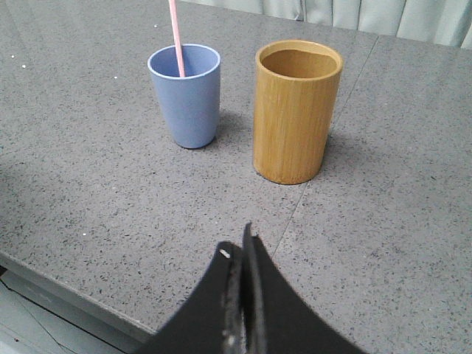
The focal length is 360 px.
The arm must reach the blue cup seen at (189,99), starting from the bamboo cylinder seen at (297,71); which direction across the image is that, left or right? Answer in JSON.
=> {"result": "left"}
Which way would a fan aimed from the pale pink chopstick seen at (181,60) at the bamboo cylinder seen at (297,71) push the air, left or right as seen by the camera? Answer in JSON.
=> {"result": "right"}
